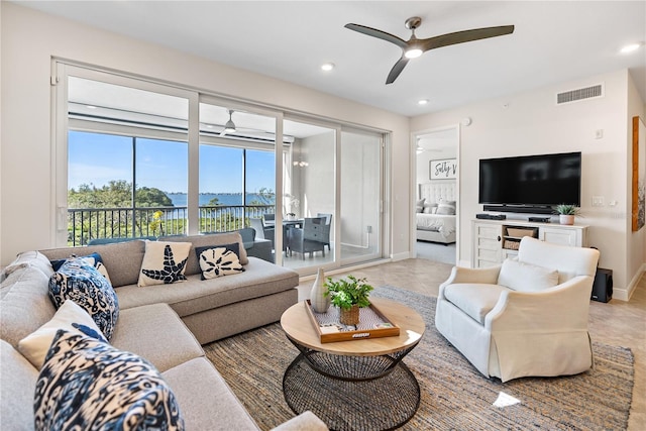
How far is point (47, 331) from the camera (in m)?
1.11
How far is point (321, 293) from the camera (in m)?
2.03
